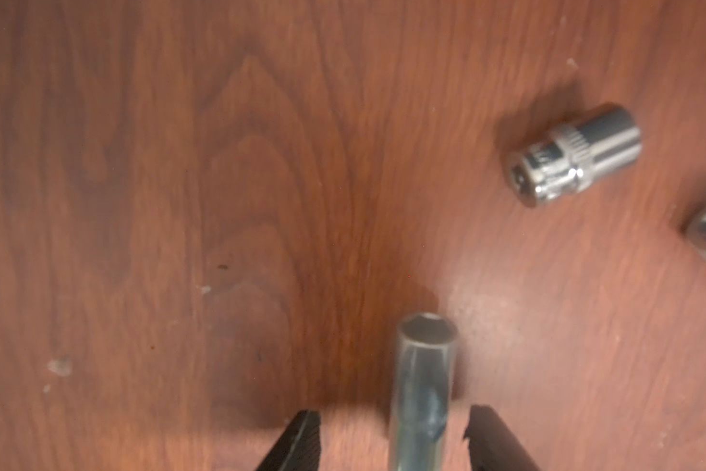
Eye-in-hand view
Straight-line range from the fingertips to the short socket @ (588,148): 8 centimetres.
